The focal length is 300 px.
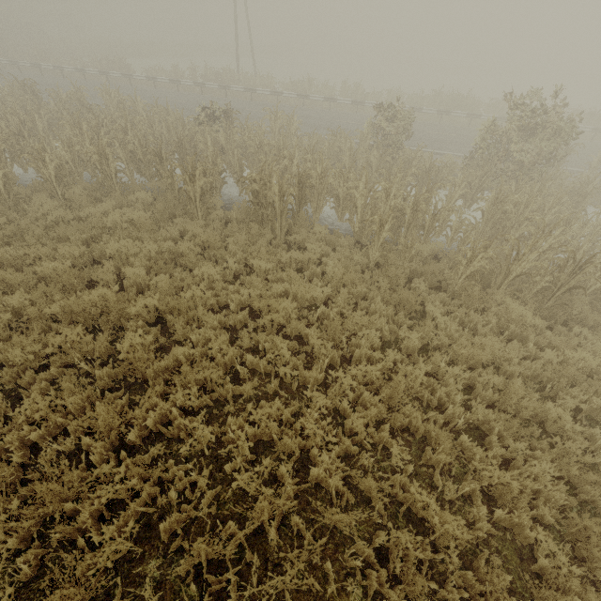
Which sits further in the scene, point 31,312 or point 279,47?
point 279,47

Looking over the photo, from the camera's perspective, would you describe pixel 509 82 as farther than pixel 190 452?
Yes

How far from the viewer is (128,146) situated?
10.6 metres

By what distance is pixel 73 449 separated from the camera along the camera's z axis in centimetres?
433

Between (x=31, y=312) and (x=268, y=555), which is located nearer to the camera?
(x=268, y=555)

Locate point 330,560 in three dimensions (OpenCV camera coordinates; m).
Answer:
(0.36, 3.13, 3.62)

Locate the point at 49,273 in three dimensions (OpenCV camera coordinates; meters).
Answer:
(-5.32, -0.57, 6.37)

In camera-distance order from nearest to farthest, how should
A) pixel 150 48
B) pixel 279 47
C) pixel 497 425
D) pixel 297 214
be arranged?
1. pixel 497 425
2. pixel 297 214
3. pixel 150 48
4. pixel 279 47

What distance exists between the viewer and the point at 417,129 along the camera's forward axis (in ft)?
61.9

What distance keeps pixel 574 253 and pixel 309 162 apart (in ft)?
25.3

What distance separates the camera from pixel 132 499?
3.94 metres

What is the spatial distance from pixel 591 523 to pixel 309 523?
11.2ft

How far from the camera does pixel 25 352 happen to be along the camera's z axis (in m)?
5.01

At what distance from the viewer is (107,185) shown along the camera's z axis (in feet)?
32.1

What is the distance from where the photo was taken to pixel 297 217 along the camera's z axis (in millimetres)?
9273

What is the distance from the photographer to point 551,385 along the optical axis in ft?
18.7

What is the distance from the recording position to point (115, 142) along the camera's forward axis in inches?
387

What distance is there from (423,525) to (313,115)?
22009 mm

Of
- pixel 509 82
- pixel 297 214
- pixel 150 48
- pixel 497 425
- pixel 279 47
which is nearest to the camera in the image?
pixel 497 425

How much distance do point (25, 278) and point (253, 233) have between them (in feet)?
16.4

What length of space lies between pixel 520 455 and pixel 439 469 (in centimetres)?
127

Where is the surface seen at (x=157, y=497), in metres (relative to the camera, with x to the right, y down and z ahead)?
(-1.89, 2.60, 3.97)
